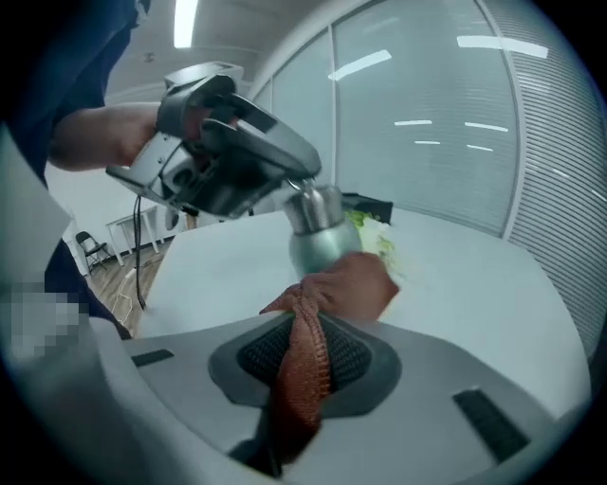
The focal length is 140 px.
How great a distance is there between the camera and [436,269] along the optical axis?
214mm

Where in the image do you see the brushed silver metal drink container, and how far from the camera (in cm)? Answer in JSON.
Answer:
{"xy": [321, 237], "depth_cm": 12.8}

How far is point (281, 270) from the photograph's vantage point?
9.41 inches

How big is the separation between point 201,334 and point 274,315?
1.90 inches

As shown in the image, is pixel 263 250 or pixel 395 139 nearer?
pixel 263 250

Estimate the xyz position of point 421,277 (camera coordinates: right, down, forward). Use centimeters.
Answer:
(19.5, 6.0, 20.1)

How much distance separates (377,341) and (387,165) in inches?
36.88

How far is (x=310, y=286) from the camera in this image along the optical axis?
0.120 m

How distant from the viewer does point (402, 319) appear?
0.451 ft

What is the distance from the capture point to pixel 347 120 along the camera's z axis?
810mm

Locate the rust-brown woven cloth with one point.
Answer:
(346,288)

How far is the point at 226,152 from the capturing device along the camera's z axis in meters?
0.109

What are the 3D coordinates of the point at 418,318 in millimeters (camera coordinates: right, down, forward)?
(134, 92, 134)

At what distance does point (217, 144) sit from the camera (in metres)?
0.101

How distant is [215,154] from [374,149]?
0.944 meters

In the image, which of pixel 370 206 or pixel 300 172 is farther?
pixel 370 206

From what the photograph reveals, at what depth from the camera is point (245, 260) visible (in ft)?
0.893

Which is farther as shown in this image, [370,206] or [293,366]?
[370,206]

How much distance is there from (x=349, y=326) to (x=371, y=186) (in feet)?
3.135
